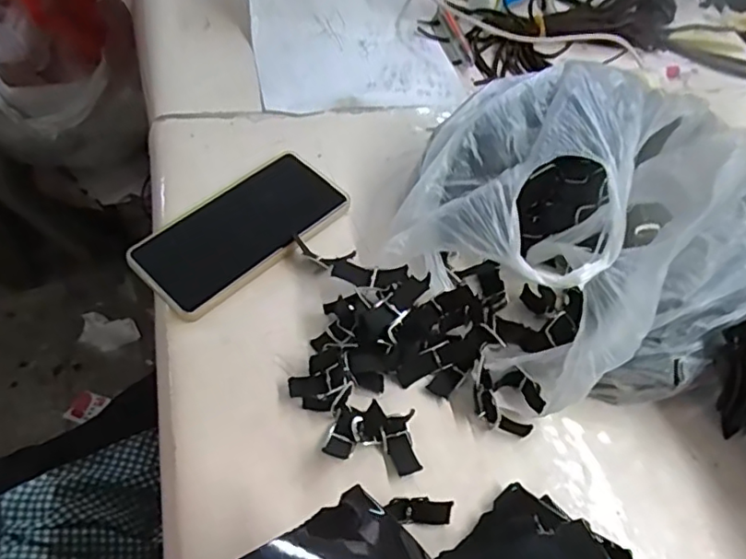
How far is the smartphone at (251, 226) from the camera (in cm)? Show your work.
Edges: (154, 291), (318, 172)
True size across the view ≈ 15.5 cm
Apparent size = √((318 − 154)² + (291 − 172)²) = 203 px
Focal length ≈ 580 px
Depth = focal length × true size / apparent size = 580 × 15.5 / 203 = 44.3 cm
